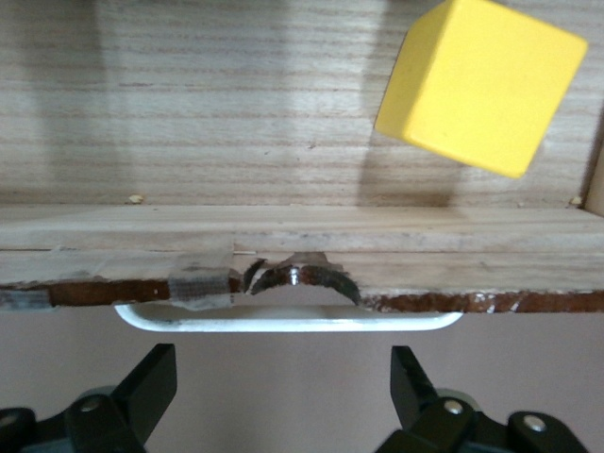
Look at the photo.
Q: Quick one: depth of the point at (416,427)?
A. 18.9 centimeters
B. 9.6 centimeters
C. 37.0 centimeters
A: B.
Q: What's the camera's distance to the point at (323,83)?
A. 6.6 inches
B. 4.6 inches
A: A.
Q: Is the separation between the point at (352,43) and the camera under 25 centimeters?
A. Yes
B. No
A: A.
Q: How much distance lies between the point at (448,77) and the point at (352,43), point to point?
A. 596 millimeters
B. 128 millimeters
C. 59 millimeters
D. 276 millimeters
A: C.
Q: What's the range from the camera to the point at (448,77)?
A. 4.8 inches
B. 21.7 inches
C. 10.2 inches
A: A.
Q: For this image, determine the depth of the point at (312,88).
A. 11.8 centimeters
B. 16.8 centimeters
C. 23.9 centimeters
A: B.
